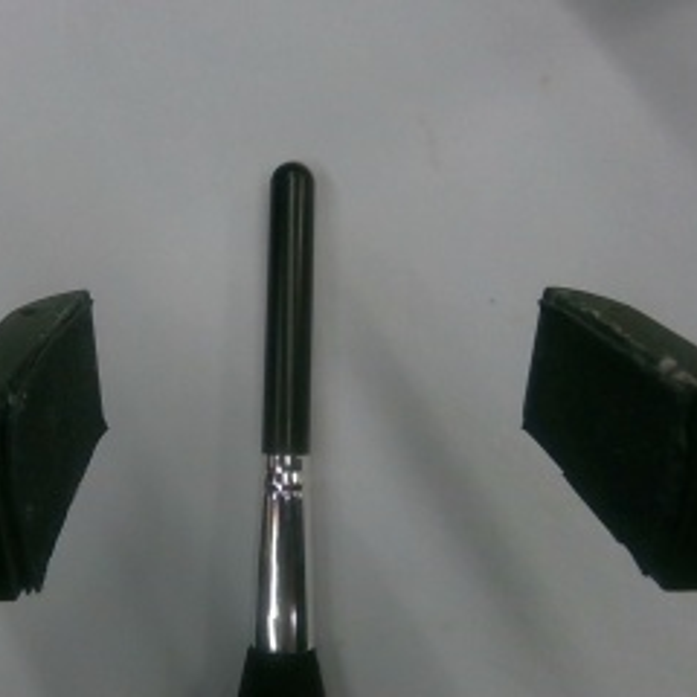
In the real world, how long is the shiny metal ferrule seen at <286, 582> (millimeters)? Answer in JSON. Answer: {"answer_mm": 46}
Before I do anything, I need to know how wide the shiny metal ferrule seen at <286, 582> is. (Unit: millimeters) Answer in JSON. Answer: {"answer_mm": 12}
